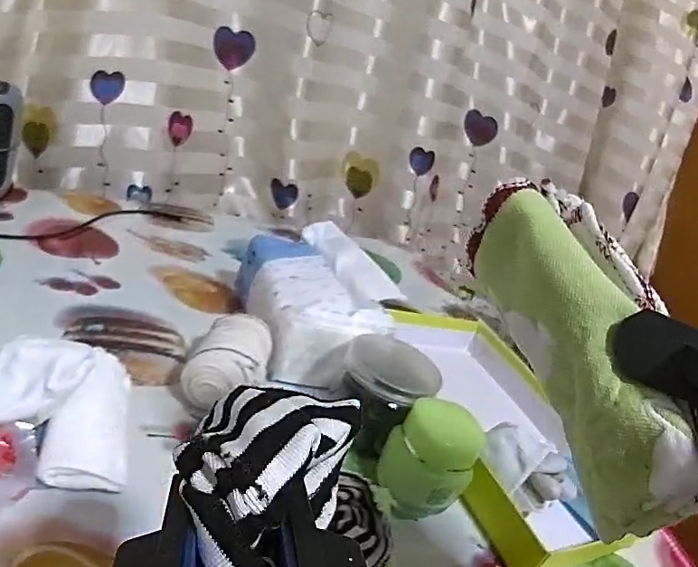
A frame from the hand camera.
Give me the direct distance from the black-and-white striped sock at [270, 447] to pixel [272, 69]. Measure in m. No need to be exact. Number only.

0.75

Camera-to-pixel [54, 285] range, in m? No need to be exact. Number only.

0.41

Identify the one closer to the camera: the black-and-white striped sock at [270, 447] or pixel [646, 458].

black-and-white striped sock at [270, 447]

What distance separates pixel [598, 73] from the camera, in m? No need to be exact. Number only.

0.98

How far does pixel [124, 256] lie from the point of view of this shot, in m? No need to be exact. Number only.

0.50

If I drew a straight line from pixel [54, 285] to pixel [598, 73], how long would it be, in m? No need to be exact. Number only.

1.03

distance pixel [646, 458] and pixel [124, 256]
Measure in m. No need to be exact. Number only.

0.48

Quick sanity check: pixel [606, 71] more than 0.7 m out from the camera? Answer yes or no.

yes

